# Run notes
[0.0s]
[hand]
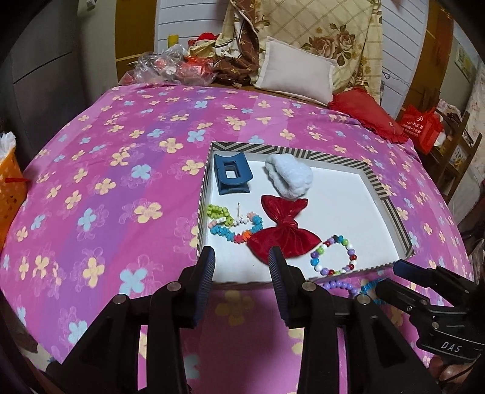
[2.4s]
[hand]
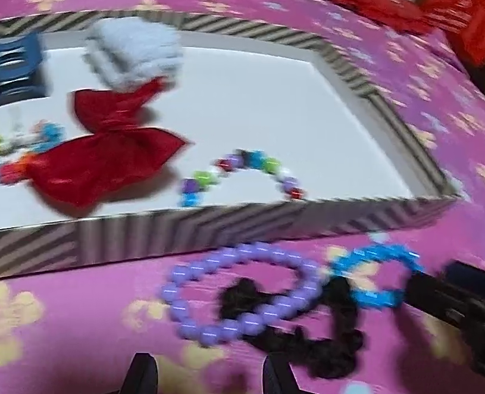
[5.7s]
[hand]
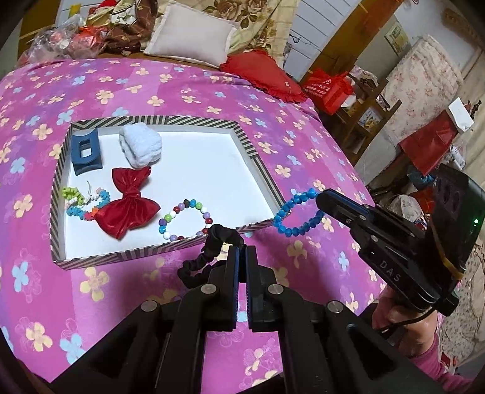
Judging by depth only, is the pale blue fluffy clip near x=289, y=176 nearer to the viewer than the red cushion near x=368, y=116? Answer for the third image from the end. Yes
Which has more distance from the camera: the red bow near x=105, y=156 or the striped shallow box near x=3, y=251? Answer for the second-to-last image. The red bow
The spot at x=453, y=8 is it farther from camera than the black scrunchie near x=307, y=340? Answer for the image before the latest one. Yes
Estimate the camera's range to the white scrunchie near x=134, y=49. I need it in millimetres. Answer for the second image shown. ~223 millimeters
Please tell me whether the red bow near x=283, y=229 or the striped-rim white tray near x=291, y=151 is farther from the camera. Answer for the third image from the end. The striped-rim white tray
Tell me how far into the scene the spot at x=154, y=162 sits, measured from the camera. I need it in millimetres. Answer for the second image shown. ~177 millimeters
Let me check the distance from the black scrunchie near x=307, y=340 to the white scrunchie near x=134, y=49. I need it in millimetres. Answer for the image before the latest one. ~204 millimeters
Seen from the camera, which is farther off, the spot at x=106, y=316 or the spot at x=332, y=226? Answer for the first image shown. The spot at x=332, y=226
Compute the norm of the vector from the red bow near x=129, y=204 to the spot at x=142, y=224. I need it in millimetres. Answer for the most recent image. ~31 millimeters
